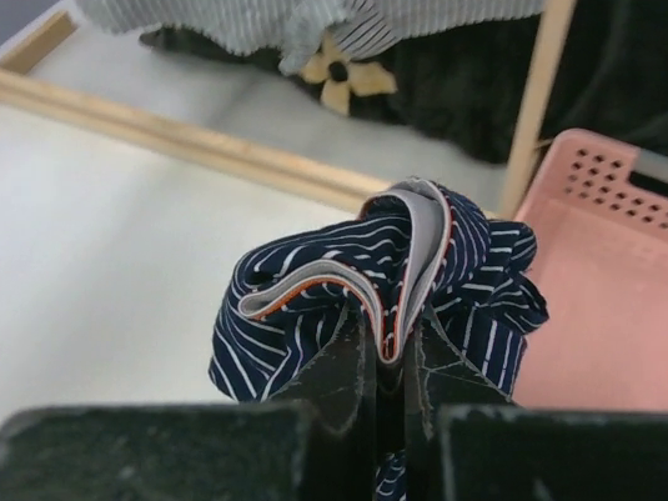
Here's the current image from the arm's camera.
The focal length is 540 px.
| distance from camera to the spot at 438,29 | 359 mm. |
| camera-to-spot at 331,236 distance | 142 mm. |
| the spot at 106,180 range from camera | 570 mm. |
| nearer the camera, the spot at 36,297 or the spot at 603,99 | The spot at 603,99. |
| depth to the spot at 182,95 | 629 mm. |
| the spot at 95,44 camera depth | 695 mm. |
